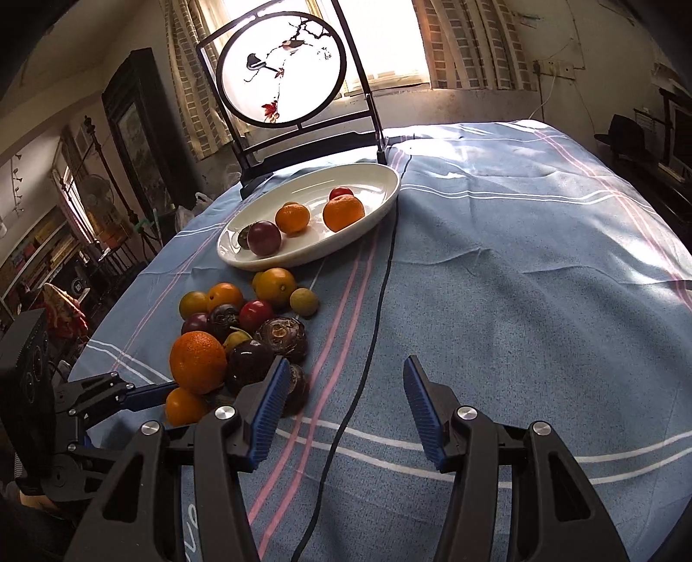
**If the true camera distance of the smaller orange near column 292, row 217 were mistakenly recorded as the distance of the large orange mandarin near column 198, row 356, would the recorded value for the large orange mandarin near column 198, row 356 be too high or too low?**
Too high

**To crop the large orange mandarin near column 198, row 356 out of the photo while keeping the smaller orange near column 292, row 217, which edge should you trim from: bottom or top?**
Bottom

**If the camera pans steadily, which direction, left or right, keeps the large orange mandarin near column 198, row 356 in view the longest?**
Left

